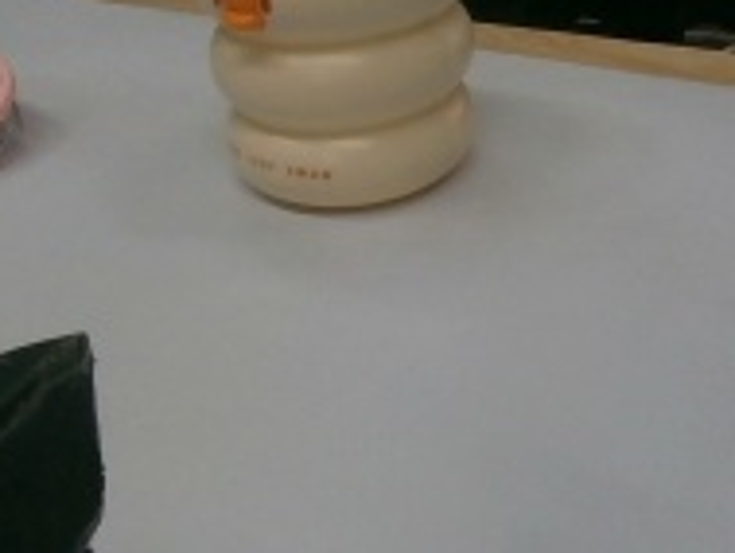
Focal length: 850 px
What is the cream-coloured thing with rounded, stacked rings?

A ringed container, perhaps a bottle

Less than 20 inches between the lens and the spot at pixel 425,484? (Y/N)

Y

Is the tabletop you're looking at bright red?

No, the tabletop is a plain pale grey.

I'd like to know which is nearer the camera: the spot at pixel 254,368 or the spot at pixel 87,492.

the spot at pixel 87,492

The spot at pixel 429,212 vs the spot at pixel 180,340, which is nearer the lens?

the spot at pixel 180,340

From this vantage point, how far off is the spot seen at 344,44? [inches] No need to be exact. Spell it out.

twelve inches

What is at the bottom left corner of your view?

It's a dark green or blackish object with an angular top, possibly part of a gripper finger.

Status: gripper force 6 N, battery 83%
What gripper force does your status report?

6 N

